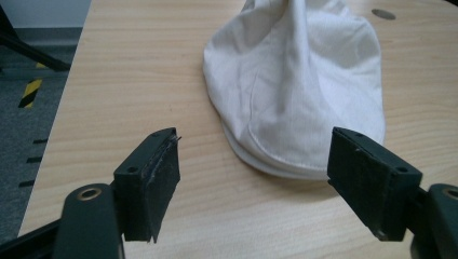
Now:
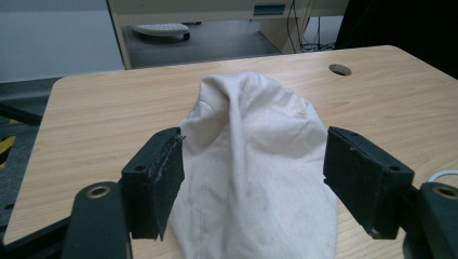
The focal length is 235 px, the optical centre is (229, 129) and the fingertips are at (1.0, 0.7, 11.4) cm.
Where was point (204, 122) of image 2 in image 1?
[257, 14]
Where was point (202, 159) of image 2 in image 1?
[249, 57]
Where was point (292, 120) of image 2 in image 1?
[347, 20]
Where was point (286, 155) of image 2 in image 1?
[335, 62]
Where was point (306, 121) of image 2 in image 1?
[361, 23]
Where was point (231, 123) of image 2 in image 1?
[293, 11]
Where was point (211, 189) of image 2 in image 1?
[261, 75]
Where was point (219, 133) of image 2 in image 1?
[270, 30]
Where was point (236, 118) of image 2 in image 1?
[299, 6]
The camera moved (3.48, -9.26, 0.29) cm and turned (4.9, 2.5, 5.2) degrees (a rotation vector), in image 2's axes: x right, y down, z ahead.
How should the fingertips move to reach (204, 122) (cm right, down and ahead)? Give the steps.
Same point in image 1: (257, 14)
Lens distortion: small
With the camera's turn undone = (257, 14) rotated by (-4.9, -2.5, -5.2) degrees = (237, 37)
Shift in y = 37 - 122 = -85 px
Pixels from centre = 37 - 129 = -92 px
Depth = (focal length · move down - pixels from centre · move ahead) / shift = (235 · (-9.26) - (-92) · 0.29) / (-85) = (-2176.1 - (-26.68)) / (-85) = -2149.42 / (-85) = 25.3 cm
Right of the camera = (x - centre x) · depth / focal length = (204 - 229) · 25.3 / 235 = -2.7 cm
Down from the camera = (y - centre y) · depth / focal length = (122 - 129) · 25.3 / 235 = -0.8 cm
Offset = (right, down, depth) - fingertips = (-2.7, -0.8, 25.3) - (1.0, 0.7, 11.4) = (-3.7, -1.5, 13.9) cm
If I closed now, would that point be between the fingertips? no
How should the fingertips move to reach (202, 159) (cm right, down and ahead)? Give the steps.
Same point in image 1: (249, 57)
Lens distortion: small
With the camera's turn undone = (249, 57) rotated by (-4.9, -2.5, -5.2) degrees = (233, 78)
Shift in y = 78 - 159 = -81 px
Pixels from centre = 78 - 129 = -51 px
Depth = (focal length · move down - pixels from centre · move ahead) / shift = (235 · (-9.26) - (-51) · 0.29) / (-81) = (-2176.1 - (-14.79)) / (-81) = -2161.31 / (-81) = 26.7 cm
Right of the camera = (x - centre x) · depth / focal length = (202 - 229) · 26.7 / 235 = -3.1 cm
Down from the camera = (y - centre y) · depth / focal length = (159 - 129) · 26.7 / 235 = 3.4 cm
Offset = (right, down, depth) - fingertips = (-3.1, 3.4, 26.7) - (1.0, 0.7, 11.4) = (-4.1, 2.7, 15.3) cm
If I closed now, would that point be between the fingertips? no
